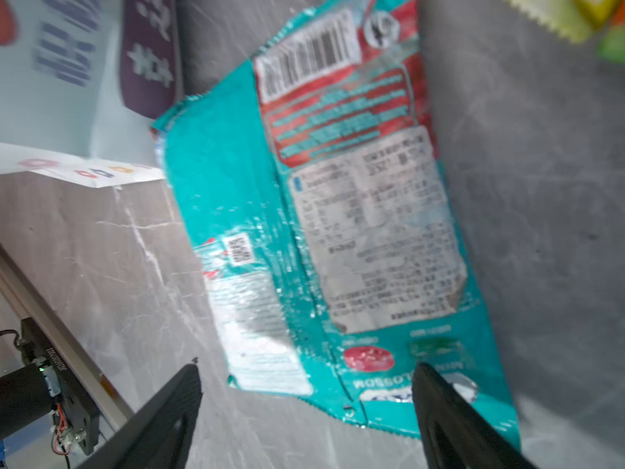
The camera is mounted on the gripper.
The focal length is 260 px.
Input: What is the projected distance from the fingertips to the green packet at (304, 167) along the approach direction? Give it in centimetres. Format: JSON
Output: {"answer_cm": 2.9}
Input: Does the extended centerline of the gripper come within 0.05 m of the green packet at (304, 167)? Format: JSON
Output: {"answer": false}
